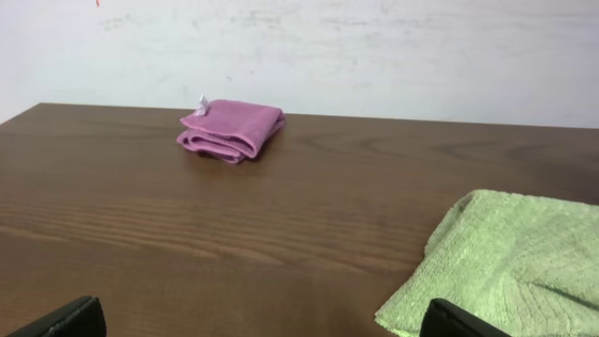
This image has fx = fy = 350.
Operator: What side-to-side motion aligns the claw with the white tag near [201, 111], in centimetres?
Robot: left: 8.6
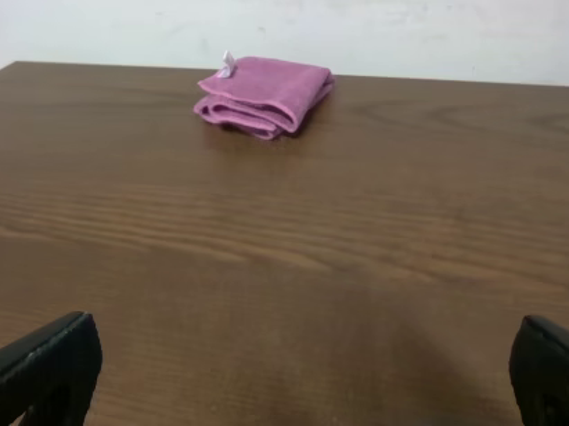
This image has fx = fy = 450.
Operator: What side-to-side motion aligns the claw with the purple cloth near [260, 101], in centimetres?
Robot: left: 4.2
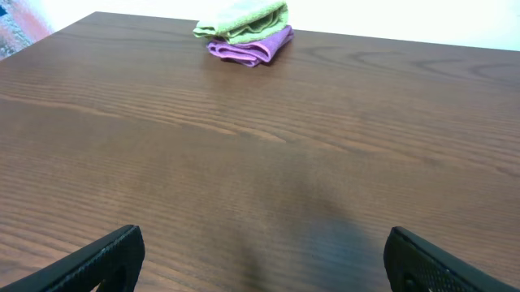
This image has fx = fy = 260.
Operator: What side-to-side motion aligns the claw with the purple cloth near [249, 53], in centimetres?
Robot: left: 2.1
